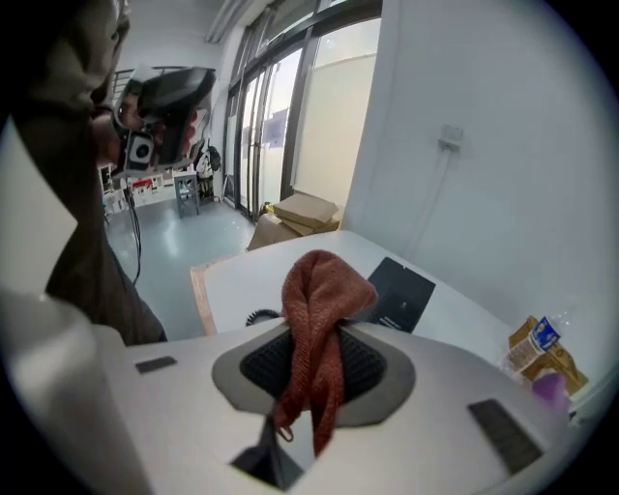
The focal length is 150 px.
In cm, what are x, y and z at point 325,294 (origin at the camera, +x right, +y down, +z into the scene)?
(1.1, 3.5, 10.1)

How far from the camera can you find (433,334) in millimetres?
243

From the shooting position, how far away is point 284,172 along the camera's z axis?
134.3 cm

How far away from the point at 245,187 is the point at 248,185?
26.0 cm

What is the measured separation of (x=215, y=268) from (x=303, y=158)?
4.171 ft

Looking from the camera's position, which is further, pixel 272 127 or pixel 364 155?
pixel 272 127

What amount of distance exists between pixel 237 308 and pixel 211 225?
221.0 cm

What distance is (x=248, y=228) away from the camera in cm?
202.1

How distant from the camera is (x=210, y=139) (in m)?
2.123

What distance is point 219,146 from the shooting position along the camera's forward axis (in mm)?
2309

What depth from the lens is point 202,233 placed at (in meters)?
1.731

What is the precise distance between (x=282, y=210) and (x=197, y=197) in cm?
238.7

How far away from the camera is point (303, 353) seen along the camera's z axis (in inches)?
3.22

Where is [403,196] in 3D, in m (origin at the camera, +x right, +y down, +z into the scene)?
(0.378, -0.198, 0.513)

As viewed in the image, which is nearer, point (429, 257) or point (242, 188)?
point (429, 257)

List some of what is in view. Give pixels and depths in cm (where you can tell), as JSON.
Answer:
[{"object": "cloth", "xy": [324, 289], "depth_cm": 10.2}, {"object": "phone", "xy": [397, 291]}]

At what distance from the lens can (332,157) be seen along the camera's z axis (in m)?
1.029

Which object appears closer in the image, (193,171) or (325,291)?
(325,291)
